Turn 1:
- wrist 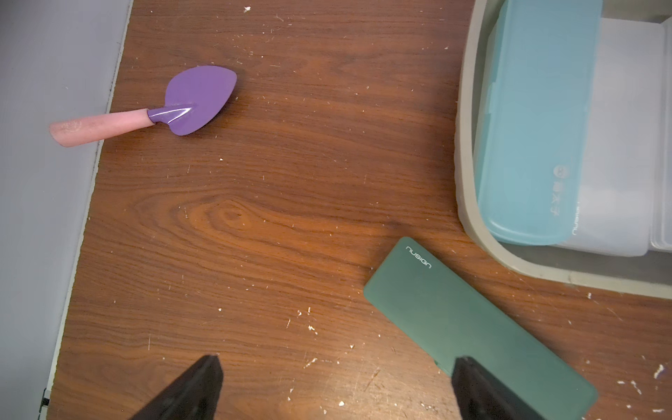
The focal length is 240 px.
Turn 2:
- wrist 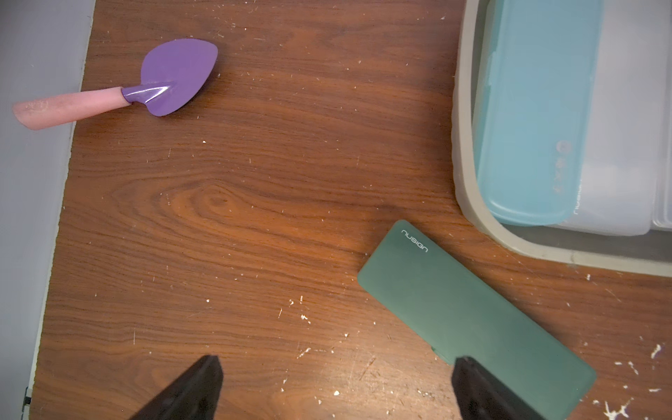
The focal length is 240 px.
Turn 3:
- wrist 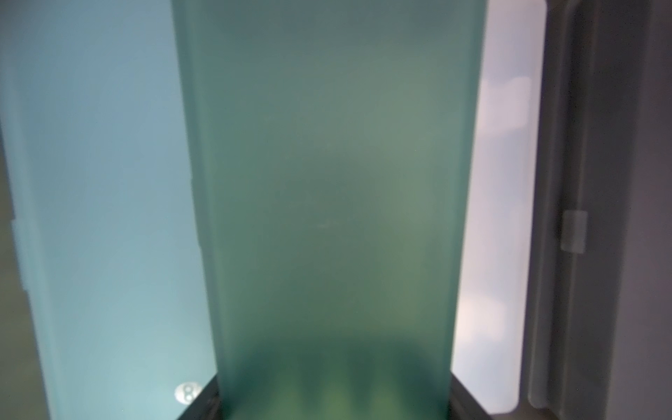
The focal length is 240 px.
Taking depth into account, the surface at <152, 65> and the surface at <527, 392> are 0.26m apart.
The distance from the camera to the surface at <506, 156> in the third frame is 0.13m.
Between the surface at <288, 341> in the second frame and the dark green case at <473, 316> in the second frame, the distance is 0.17m.
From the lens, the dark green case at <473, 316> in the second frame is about 0.20m away.
